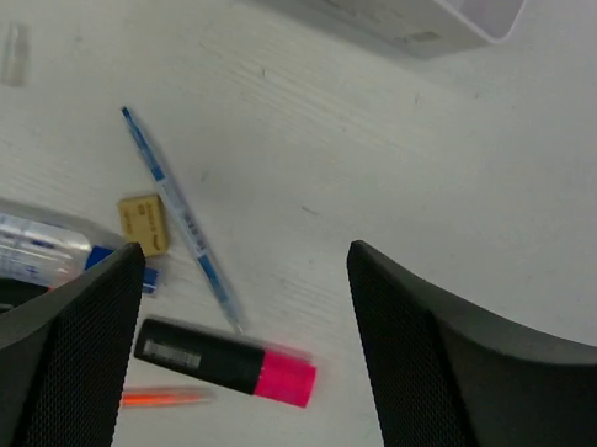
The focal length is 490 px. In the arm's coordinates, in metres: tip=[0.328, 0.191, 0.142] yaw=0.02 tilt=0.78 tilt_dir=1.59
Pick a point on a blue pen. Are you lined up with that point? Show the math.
Blue pen: at (181, 214)
Where the gripper would land if it went straight down: (247, 192)
Error right in the picture: about -0.037 m
Error up in the picture: about -0.012 m
Picture right, in the arm's axes = (cos(yaw), sin(yaw)) = (cos(0.02), sin(0.02)) = (1.000, 0.020)
Picture up, in the arm's axes = (-sin(yaw), cos(yaw)) = (-0.020, 1.000)
Move = error right * picture right + error up * picture up = -0.037 * (1.000, 0.020) + (-0.012) * (-0.020, 1.000) = (-0.037, -0.013) m
New position = tip + move = (0.328, 0.191) + (-0.037, -0.013) = (0.291, 0.178) m
Length of the move = sqrt((-0.037)^2 + (-0.013)^2) = 0.039 m
Lined up (within 0.02 m)? 0.039 >= 0.02, so no
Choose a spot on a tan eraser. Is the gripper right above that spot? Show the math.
Tan eraser: at (143, 223)
Where the gripper would land if it went straight down: (247, 192)
Error right in the picture: about -0.056 m
Error up in the picture: about -0.016 m
Picture right, in the arm's axes = (cos(yaw), sin(yaw)) = (cos(0.02), sin(0.02)) = (1.000, 0.020)
Picture up, in the arm's axes = (-sin(yaw), cos(yaw)) = (-0.020, 1.000)
Move = error right * picture right + error up * picture up = -0.056 * (1.000, 0.020) + (-0.016) * (-0.020, 1.000) = (-0.056, -0.017) m
New position = tip + move = (0.328, 0.191) + (-0.056, -0.017) = (0.272, 0.174) m
Length of the move = sqrt((-0.056)^2 + (-0.017)^2) = 0.059 m
Lined up (within 0.02 m)? 0.059 >= 0.02, so no
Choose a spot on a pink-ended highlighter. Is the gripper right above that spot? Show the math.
Pink-ended highlighter: at (225, 360)
Where the gripper would land if it went straight down: (247, 192)
Error right in the picture: about -0.012 m
Error up in the picture: about -0.095 m
Picture right, in the arm's axes = (cos(yaw), sin(yaw)) = (cos(0.02), sin(0.02)) = (1.000, 0.020)
Picture up, in the arm's axes = (-sin(yaw), cos(yaw)) = (-0.020, 1.000)
Move = error right * picture right + error up * picture up = -0.012 * (1.000, 0.020) + (-0.095) * (-0.020, 1.000) = (-0.010, -0.095) m
New position = tip + move = (0.328, 0.191) + (-0.010, -0.095) = (0.318, 0.096) m
Length of the move = sqrt((-0.010)^2 + (-0.095)^2) = 0.096 m
Lined up (within 0.02 m)? 0.096 >= 0.02, so no
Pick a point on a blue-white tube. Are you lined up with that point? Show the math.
Blue-white tube: at (0, 239)
Where the gripper would land if it went straight down: (247, 192)
Error right in the picture: about -0.131 m
Error up in the picture: about -0.023 m
Picture right, in the arm's axes = (cos(yaw), sin(yaw)) = (cos(0.02), sin(0.02)) = (1.000, 0.020)
Picture up, in the arm's axes = (-sin(yaw), cos(yaw)) = (-0.020, 1.000)
Move = error right * picture right + error up * picture up = -0.131 * (1.000, 0.020) + (-0.023) * (-0.020, 1.000) = (-0.131, -0.026) m
New position = tip + move = (0.328, 0.191) + (-0.131, -0.026) = (0.197, 0.165) m
Length of the move = sqrt((-0.131)^2 + (-0.026)^2) = 0.134 m
Lined up (within 0.02 m)? 0.134 >= 0.02, so no
